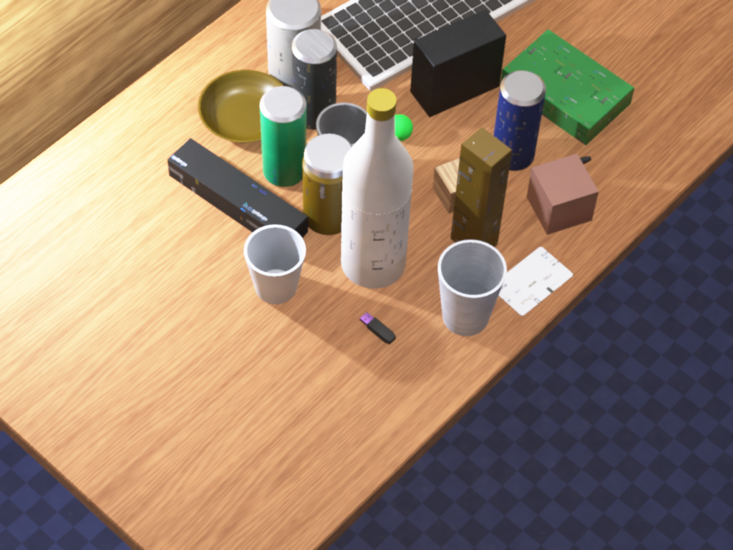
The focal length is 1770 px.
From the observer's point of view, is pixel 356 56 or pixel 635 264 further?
pixel 635 264

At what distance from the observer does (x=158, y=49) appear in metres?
2.561

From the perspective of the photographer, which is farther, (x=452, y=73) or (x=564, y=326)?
(x=564, y=326)

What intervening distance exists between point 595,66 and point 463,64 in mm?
178

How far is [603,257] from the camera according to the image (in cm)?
208.4

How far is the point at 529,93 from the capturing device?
2044 mm

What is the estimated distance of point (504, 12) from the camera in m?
2.272

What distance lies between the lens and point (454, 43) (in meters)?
2.128

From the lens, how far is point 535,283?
206.1 centimetres

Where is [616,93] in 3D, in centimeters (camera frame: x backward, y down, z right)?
(-217.7, -22.3, 30.7)

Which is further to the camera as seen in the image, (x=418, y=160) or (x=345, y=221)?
(x=418, y=160)

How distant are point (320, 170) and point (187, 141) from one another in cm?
21.5

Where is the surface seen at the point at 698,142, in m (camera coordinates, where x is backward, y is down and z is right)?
(-2.180, -0.163, 0.409)

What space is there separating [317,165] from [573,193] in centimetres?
30.5

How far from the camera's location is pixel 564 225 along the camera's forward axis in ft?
6.882

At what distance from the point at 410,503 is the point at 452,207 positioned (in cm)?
86.5

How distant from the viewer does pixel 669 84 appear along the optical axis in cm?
223.0
